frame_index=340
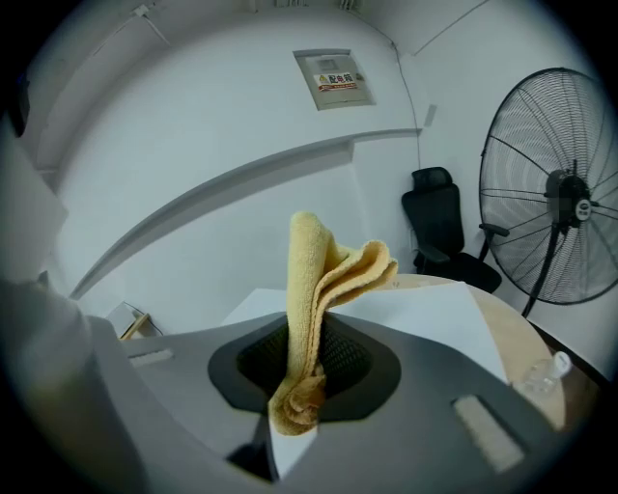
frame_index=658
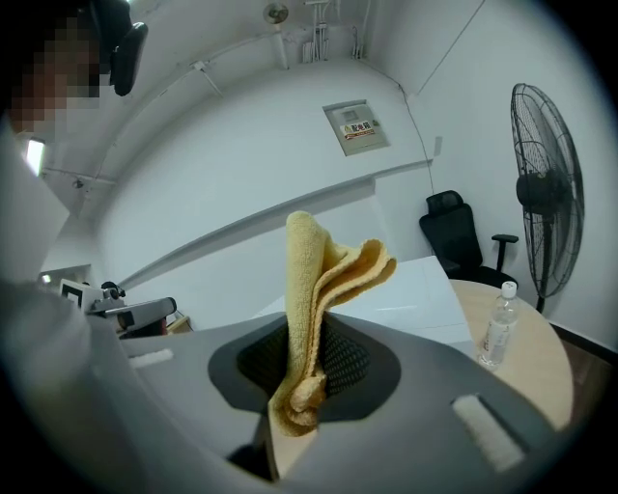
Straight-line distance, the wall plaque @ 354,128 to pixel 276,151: 0.725 m.
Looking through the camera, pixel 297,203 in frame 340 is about 1.010 m away.
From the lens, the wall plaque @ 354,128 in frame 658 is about 1.075 m away.
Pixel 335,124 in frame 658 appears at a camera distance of 1.086 m.
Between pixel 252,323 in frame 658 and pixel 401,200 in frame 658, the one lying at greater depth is pixel 401,200 in frame 658.
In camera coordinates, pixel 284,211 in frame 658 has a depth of 1.288 m.
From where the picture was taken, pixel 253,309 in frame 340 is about 0.302 m away.
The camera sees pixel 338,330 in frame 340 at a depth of 0.075 m.
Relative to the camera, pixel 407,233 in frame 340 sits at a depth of 1.085 m.
